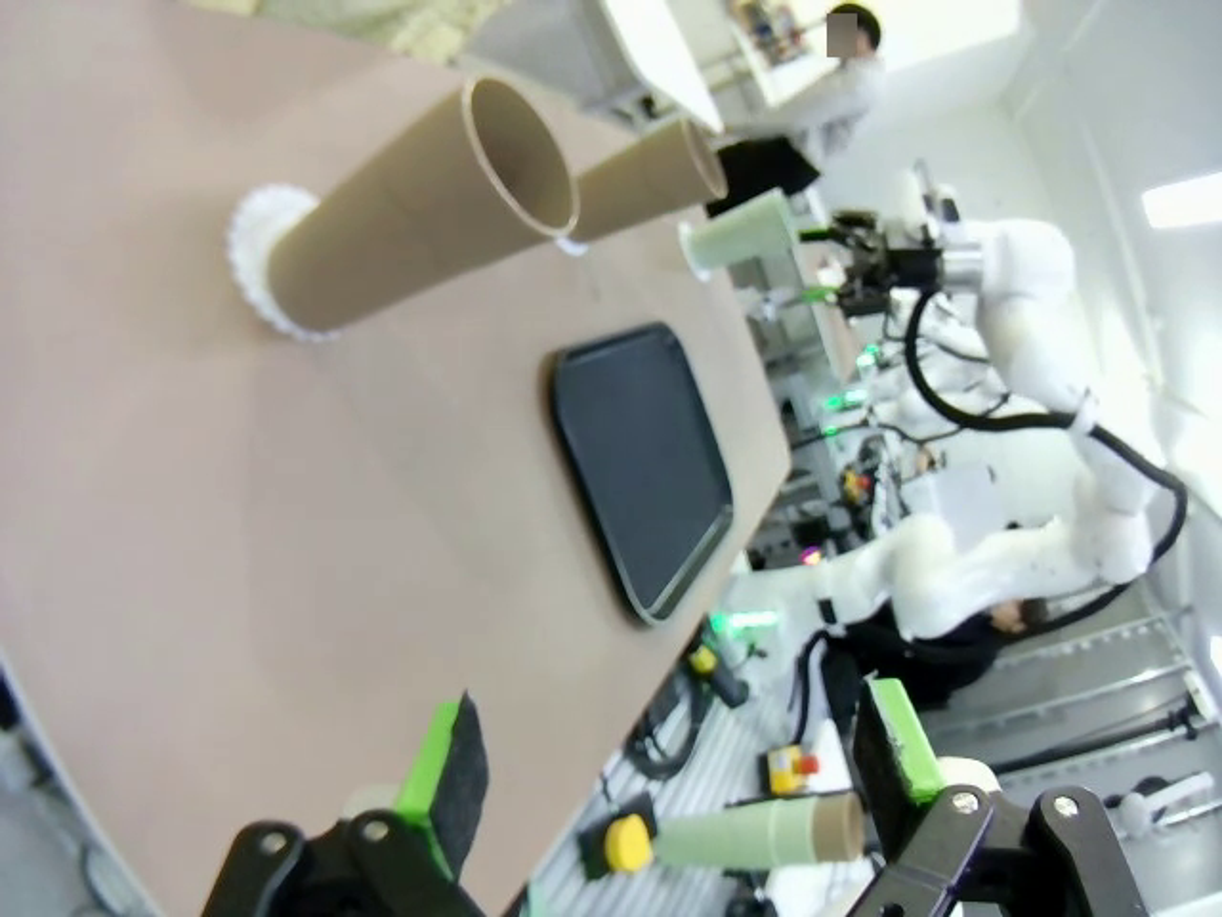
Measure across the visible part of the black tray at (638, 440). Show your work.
Real span ≈ 26.1 cm
Edge pixels: (603, 340), (689, 583)
Apparent span = sqrt((689 - 603)^2 + (583 - 340)^2) = 258 px
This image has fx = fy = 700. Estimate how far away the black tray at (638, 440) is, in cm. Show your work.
Distance = focal length * real span / apparent span = 700 * 26.1 / 258 = 70.8 cm
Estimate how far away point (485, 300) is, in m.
0.526
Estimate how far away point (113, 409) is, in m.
0.251
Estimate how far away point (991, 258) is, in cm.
68.3
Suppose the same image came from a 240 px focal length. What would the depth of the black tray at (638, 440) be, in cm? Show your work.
Distance = focal length * real span / apparent span = 240 * 26.1 / 258 = 24.3 cm
